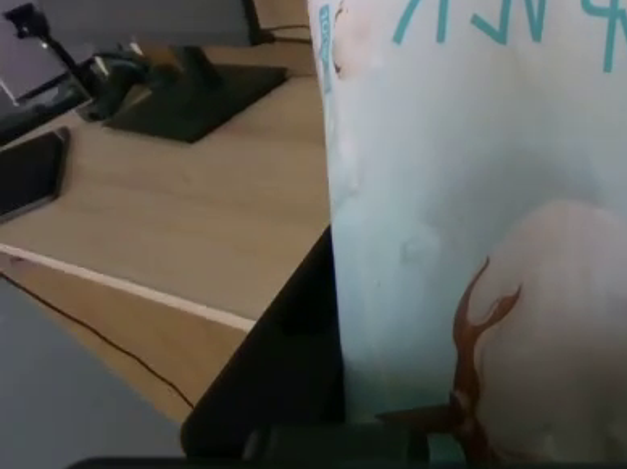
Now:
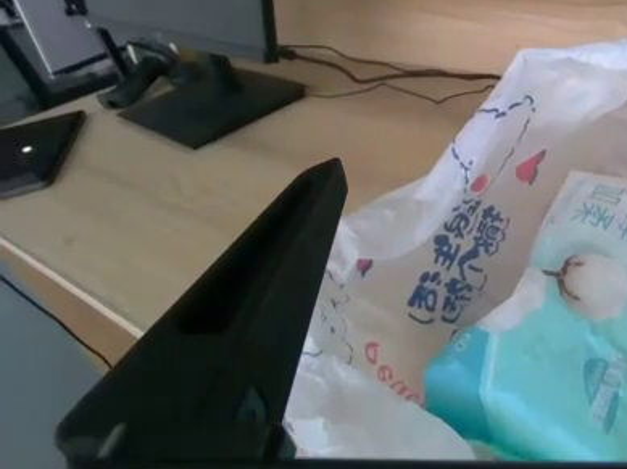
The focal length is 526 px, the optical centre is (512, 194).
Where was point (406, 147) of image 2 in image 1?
hidden
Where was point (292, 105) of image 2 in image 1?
[277, 89]
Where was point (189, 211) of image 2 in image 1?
[205, 197]
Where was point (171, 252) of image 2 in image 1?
[199, 233]
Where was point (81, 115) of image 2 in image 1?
[64, 131]
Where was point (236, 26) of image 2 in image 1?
[215, 14]
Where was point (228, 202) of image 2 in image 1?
[240, 182]
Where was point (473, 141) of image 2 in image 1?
hidden
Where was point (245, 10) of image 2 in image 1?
out of view
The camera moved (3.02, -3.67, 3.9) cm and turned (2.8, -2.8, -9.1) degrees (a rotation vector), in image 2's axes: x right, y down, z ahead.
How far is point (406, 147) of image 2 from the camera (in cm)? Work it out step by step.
Match in image 1: hidden, so can't triangulate
Estimated depth ~ 57.8 cm
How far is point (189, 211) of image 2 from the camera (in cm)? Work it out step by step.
Match in image 1: (205, 197)
Lens distortion: small
With the camera's turn undone = (205, 197) rotated by (-2.8, 2.8, 9.1) degrees = (240, 177)
Shift in x = 240 - 189 = 51 px
Pixels from centre = 240 - 512 = -272 px
Depth = (focal length * move right - pixels from centre * move ahead) / shift = (526 * 3.02 - (-272) * 3.9) / 51 = (1588.52 - (-1060.8)) / 51 = 2649.32 / 51 = 51.9 cm
